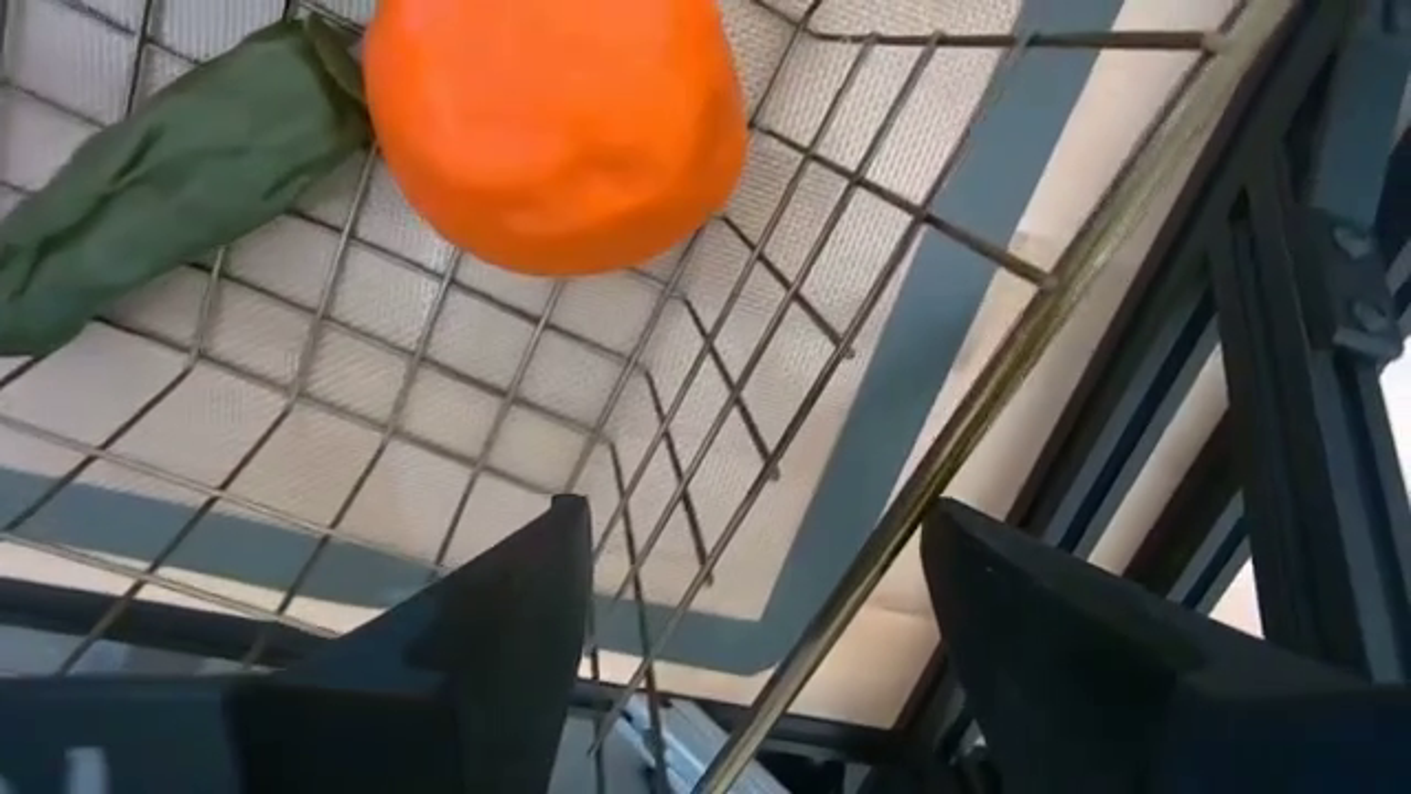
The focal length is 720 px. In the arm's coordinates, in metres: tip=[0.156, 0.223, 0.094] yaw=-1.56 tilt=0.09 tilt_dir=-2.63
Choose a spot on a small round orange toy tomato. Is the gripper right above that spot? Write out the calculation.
Small round orange toy tomato: at (556, 106)
Spot straight below the gripper: (724, 312)
Error right in the picture ≈ -0.034 m
Error up in the picture ≈ 0.057 m
Picture right, in the arm's axes = (cos(yaw), sin(yaw)) = (cos(-1.56), sin(-1.56)) = (0.011, -1.000)
Picture up, in the arm's axes = (-sin(yaw), cos(yaw)) = (1.000, 0.011)
Move = error right * picture right + error up * picture up = -0.034 * (0.011, -1.000) + 0.057 * (1.000, 0.011) = (0.057, 0.035) m
New position = tip + move = (0.156, 0.223) + (0.057, 0.035) = (0.213, 0.258) m
Distance to move = sqrt(0.057^2 + 0.035^2) = 0.067 m
Lined up (within 0.02 m)? 0.067 >= 0.02, so no
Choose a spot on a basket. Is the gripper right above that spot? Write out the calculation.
Basket: at (331, 406)
Spot straight below the gripper: (724, 312)
Error right in the picture ≈ -0.117 m
Error up in the picture ≈ -0.029 m
Picture right, in the arm's axes = (cos(yaw), sin(yaw)) = (cos(-1.56), sin(-1.56)) = (0.011, -1.000)
Picture up, in the arm's axes = (-sin(yaw), cos(yaw)) = (1.000, 0.011)
Move = error right * picture right + error up * picture up = -0.117 * (0.011, -1.000) + (-0.029) * (1.000, 0.011) = (-0.030, 0.117) m
New position = tip + move = (0.156, 0.223) + (-0.030, 0.117) = (0.126, 0.340) m
Distance to move = sqrt((-0.030)^2 + 0.117^2) = 0.121 m
Lined up (within 0.02 m)? 0.121 >= 0.02, so no
